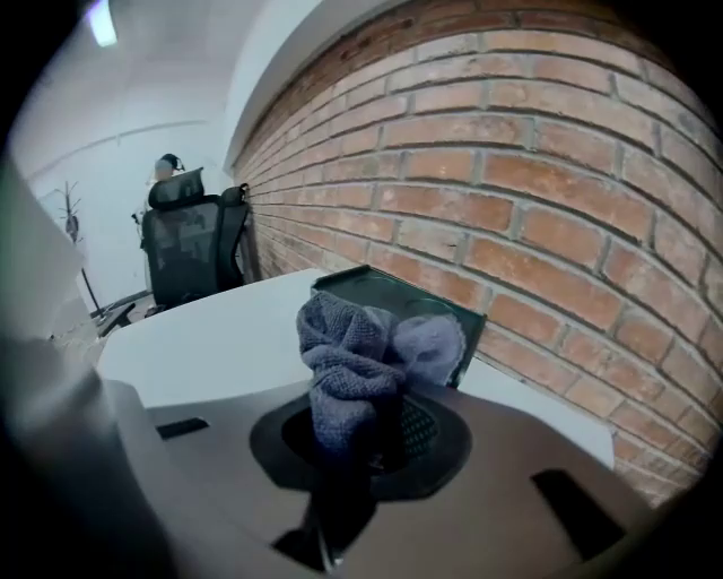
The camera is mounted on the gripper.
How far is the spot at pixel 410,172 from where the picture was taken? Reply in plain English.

That's 24.6 centimeters.

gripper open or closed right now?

Can't tell, the fingertips are hidden

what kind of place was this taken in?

It looks like an indoor room, probably an office, with a white table in front.

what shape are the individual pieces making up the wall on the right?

They are rectangular.

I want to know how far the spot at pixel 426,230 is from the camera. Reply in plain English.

Depth: 25.9 centimeters.

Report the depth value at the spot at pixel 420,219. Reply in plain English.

It's about 26.1 centimeters away.

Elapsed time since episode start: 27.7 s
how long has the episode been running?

27.7 s

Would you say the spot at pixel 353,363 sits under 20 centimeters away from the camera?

Yep

